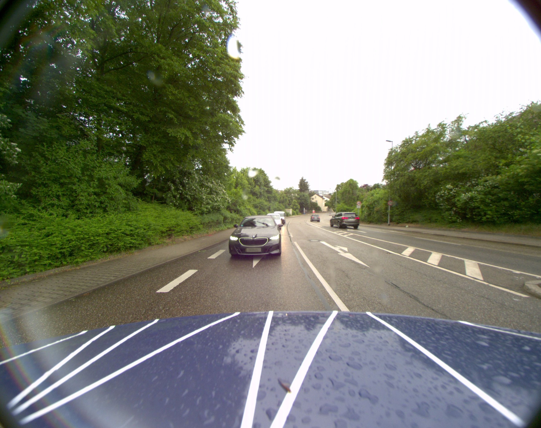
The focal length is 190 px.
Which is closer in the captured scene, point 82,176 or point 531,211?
point 82,176

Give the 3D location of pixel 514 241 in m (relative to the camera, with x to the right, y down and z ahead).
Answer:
(13.32, 1.41, 10.43)

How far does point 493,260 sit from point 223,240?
37.1ft

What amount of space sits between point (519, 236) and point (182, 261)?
59.7 feet

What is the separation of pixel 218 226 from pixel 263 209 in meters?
22.0

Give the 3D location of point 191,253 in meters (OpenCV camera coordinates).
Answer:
(-3.29, 1.54, 7.83)

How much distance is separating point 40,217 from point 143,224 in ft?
8.69

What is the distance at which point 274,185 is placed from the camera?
64.4m

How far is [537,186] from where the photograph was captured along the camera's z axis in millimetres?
10983

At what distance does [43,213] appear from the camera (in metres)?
5.55

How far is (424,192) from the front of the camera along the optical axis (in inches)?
743

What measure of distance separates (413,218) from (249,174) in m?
39.0

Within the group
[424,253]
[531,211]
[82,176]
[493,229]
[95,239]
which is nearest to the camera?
[95,239]

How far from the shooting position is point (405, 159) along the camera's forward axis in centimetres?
1895

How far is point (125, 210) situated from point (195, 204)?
4192mm

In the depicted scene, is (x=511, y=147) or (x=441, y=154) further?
(x=441, y=154)

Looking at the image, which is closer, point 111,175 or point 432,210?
point 111,175

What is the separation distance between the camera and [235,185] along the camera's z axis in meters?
39.0

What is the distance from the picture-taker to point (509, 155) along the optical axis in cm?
1143

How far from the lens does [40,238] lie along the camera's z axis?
4.59m

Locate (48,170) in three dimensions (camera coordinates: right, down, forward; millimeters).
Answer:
(-6402, -1301, 5458)

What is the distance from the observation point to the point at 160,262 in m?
6.46

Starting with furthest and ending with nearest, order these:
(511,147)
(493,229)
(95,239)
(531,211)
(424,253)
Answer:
(493,229)
(511,147)
(531,211)
(424,253)
(95,239)
